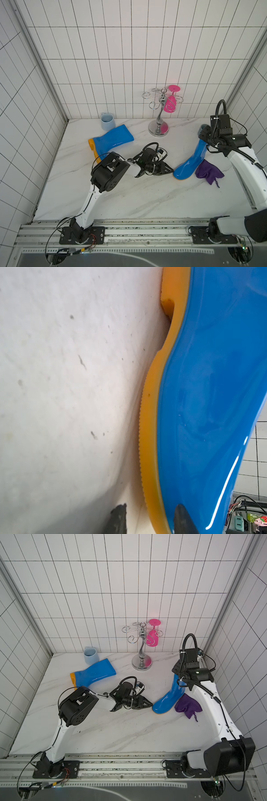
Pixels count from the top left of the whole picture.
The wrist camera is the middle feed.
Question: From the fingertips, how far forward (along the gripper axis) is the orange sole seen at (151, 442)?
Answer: 16 millimeters

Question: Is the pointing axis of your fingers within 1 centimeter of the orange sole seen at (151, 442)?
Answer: no

